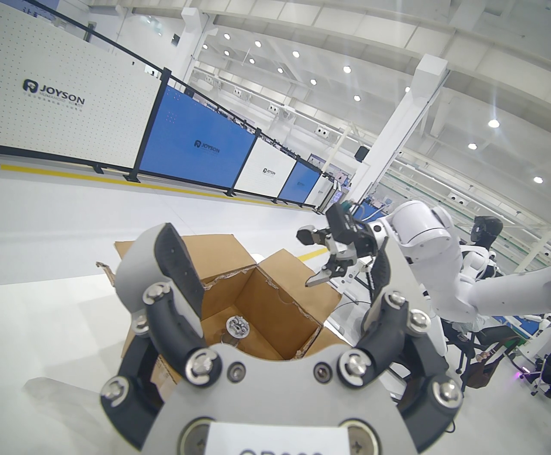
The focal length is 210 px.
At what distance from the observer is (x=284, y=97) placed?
8.058m

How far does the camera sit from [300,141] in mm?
8367

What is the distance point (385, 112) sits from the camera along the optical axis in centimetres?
733.6

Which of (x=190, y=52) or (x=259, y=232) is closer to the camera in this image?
(x=259, y=232)

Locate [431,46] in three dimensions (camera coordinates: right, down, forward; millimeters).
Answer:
(3828, -4613, 4748)

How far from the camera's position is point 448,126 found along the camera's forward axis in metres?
6.818

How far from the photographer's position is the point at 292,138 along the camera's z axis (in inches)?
331.18

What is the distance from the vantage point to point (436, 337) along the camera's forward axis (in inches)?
62.98

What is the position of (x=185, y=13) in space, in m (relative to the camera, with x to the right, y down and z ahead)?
(-3.167, -7.058, 6.226)

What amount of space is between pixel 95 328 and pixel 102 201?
1769 millimetres

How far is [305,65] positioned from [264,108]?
7.067 ft

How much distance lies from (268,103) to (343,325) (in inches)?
331.28

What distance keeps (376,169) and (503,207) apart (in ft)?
15.296

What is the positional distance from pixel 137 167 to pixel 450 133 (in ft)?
30.475

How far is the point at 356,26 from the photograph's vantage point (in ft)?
17.834

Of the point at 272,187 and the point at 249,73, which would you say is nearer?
the point at 272,187

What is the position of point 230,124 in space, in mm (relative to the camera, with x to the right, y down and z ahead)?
(-694, -1407, 2784)

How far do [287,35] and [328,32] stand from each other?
1.720 m

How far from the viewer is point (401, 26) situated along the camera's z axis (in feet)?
16.366

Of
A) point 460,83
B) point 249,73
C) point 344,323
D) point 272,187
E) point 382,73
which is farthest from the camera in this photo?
point 249,73

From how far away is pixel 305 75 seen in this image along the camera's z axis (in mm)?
7852

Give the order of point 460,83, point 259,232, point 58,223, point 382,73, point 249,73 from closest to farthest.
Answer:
1. point 58,223
2. point 259,232
3. point 460,83
4. point 382,73
5. point 249,73
